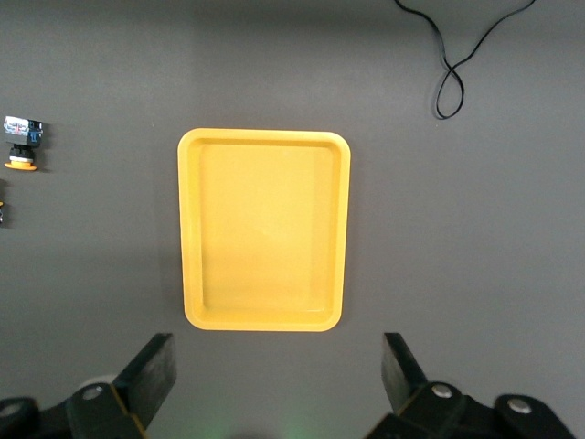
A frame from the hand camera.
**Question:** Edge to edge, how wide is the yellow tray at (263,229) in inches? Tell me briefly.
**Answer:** Just about 10.5 inches.

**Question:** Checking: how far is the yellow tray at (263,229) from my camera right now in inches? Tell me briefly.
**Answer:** Roughly 23.5 inches.

